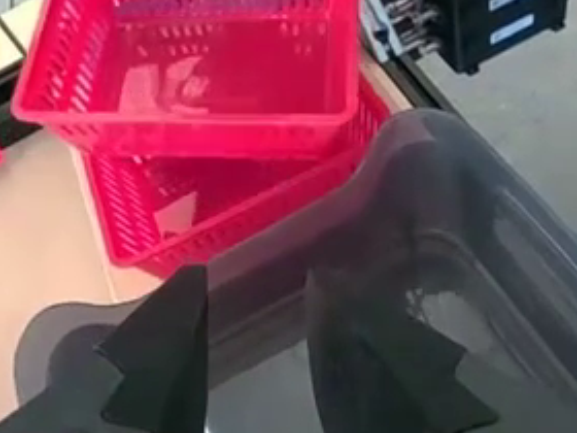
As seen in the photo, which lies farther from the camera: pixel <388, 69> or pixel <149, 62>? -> pixel <388, 69>
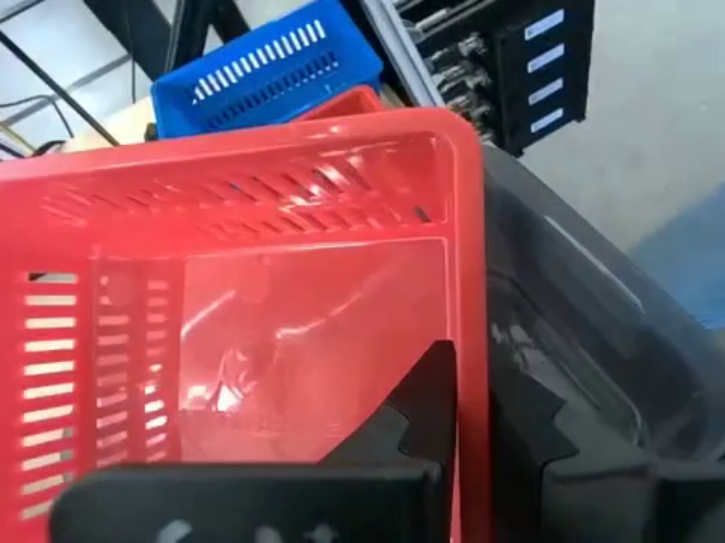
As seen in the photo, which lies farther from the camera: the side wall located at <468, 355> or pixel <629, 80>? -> pixel <629, 80>
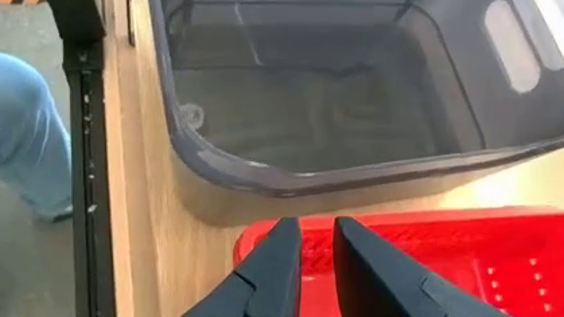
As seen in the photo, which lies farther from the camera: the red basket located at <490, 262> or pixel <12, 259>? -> pixel <12, 259>
